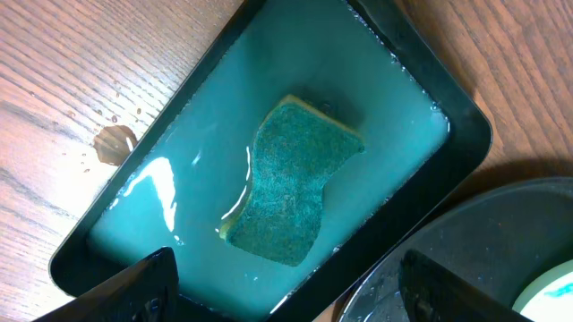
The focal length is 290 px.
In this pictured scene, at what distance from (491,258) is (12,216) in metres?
0.43

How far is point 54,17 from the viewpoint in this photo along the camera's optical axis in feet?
0.55

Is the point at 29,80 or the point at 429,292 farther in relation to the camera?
the point at 29,80

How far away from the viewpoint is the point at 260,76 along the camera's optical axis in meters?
0.20

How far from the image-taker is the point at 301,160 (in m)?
0.20

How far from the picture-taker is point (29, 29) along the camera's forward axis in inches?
6.67

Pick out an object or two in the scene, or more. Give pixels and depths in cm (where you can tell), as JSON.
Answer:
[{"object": "small water spill", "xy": [114, 142]}, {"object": "teal tray", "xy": [282, 286], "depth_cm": 26.6}]

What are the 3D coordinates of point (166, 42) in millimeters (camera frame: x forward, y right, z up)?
(183, -78, 76)

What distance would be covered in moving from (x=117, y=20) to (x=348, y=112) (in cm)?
16.1

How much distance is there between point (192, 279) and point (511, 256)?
0.32 m

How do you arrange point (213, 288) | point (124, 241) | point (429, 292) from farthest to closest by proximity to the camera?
point (213, 288) → point (124, 241) → point (429, 292)

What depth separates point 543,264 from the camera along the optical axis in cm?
31.6

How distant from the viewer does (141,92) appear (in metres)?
0.19

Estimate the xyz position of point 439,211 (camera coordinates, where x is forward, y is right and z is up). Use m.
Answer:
(0.265, 0.138, -0.045)

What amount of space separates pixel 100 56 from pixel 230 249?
0.17 meters

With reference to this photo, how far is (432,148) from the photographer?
0.772 ft

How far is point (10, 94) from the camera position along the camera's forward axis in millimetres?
180

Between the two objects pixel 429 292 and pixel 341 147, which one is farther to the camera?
pixel 341 147
